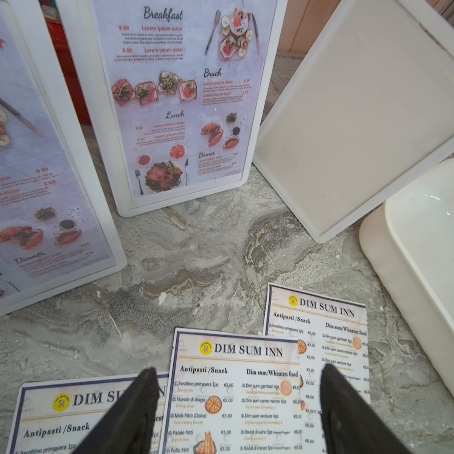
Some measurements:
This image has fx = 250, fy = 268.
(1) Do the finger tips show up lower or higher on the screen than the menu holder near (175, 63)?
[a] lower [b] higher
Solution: [a] lower
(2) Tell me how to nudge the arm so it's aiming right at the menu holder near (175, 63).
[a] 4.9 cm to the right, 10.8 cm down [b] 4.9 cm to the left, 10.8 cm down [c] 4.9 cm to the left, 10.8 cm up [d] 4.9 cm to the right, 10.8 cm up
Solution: [c] 4.9 cm to the left, 10.8 cm up
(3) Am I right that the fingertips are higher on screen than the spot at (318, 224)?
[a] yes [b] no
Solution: [b] no
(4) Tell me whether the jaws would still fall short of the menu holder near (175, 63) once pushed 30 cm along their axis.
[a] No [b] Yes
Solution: [a] No
